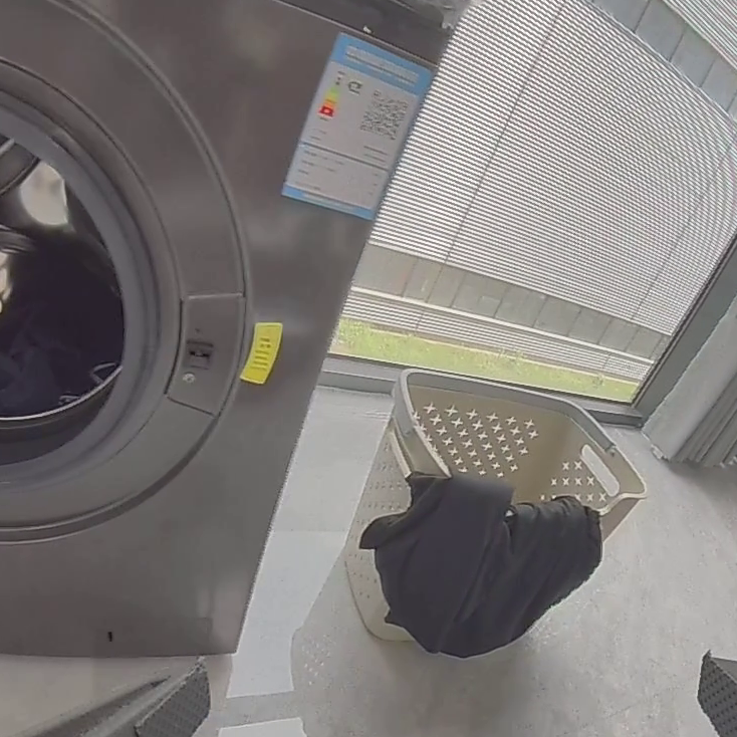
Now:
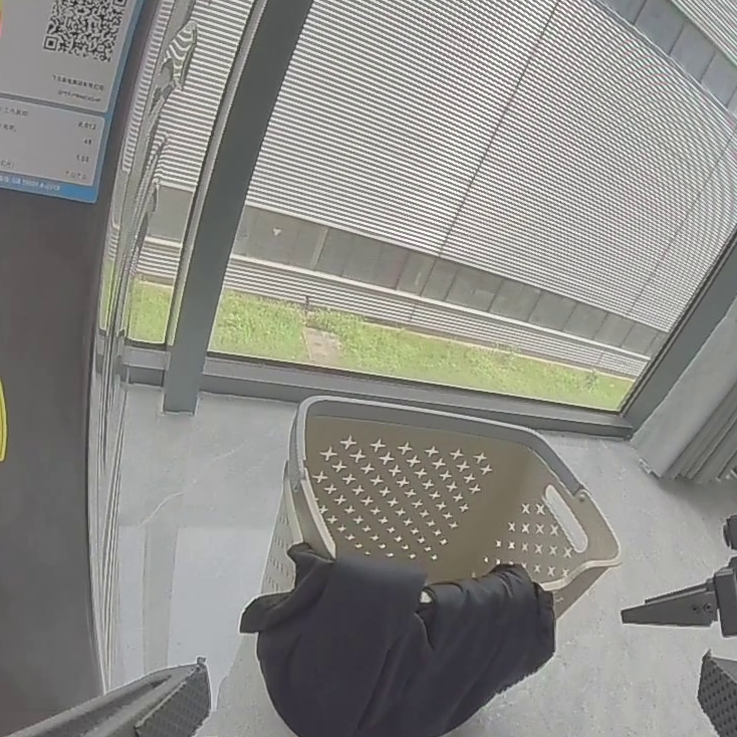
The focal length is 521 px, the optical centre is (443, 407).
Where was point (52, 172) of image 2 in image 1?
[350, 199]
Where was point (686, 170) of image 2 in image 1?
[689, 184]
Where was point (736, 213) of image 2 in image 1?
[735, 221]
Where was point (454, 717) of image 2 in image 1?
[520, 623]
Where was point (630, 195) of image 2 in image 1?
[640, 207]
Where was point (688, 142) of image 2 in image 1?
[691, 159]
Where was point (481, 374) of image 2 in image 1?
[509, 366]
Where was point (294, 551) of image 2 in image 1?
[410, 478]
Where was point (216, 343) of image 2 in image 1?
hidden
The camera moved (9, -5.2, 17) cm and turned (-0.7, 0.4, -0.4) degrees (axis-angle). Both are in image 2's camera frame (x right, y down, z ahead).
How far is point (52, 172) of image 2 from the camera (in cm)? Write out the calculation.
In image 1: (350, 199)
Lens distortion: too large to triangulate
Estimated depth ≈ 16.6 cm
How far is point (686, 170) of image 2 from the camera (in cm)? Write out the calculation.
In image 1: (689, 184)
Lens distortion: too large to triangulate
Estimated depth ≈ 125.8 cm
